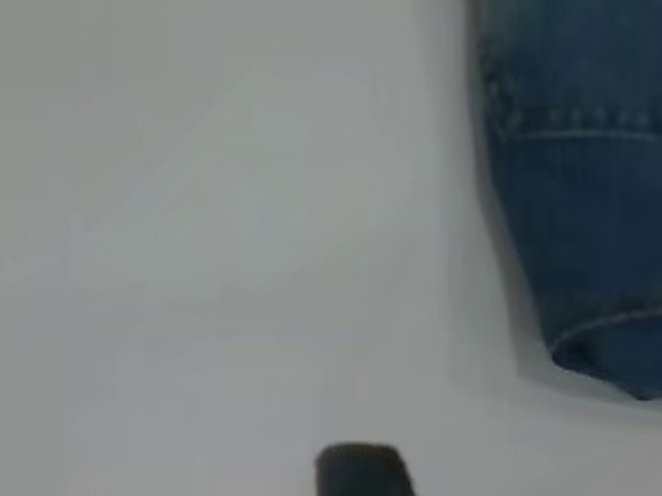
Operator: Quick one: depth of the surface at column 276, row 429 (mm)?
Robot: 462mm.
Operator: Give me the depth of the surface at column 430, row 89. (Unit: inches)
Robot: 19.5in.
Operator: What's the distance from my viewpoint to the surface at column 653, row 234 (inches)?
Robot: 18.2in.
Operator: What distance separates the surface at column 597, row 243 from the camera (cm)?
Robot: 46.0cm.
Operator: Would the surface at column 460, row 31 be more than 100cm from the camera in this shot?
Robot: No.
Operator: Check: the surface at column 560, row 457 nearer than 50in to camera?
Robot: Yes.
